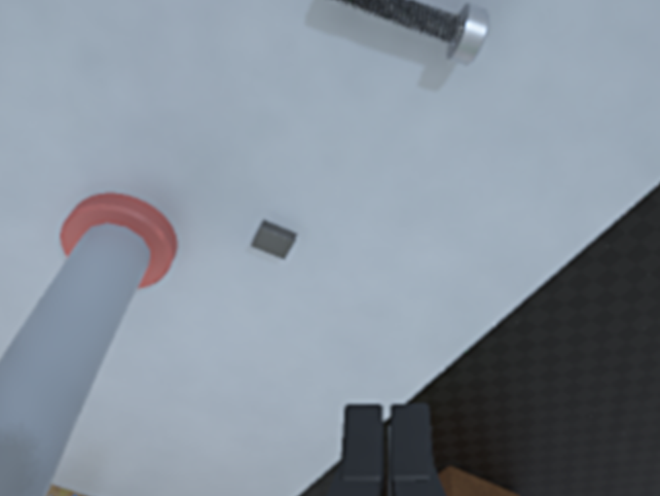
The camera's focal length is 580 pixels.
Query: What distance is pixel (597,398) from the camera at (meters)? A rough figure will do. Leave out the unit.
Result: 1.64
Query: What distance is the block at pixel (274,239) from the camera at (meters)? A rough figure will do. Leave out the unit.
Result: 0.50
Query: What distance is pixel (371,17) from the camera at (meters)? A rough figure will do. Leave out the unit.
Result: 0.40
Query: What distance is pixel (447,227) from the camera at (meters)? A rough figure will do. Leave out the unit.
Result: 0.50
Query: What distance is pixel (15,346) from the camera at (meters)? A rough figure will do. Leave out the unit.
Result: 0.38
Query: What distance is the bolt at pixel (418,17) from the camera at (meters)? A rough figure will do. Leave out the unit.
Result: 0.37
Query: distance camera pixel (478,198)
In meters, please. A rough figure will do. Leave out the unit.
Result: 0.48
